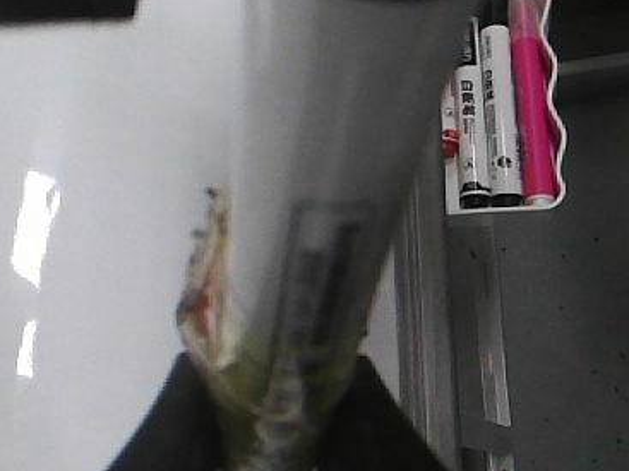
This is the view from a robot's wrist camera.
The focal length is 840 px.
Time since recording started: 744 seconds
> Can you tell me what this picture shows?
A blurry, pale, tube-like object with green and reddish parts is close to the camera in front of a shiny white surface, with a small white holder of pens beside a grey panel at the upper right.
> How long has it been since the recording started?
It has been 744 seconds since the recording started.
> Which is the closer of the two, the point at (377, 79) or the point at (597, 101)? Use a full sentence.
Looking at the point at (377, 79) and the point at (597, 101), what sits nearer the lens is the point at (377, 79).
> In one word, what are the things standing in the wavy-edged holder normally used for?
Writing
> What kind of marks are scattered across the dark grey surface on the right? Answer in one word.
Specks
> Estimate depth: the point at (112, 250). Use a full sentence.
The camera sees the point at (112, 250) at a depth of 24.5 centimetres.
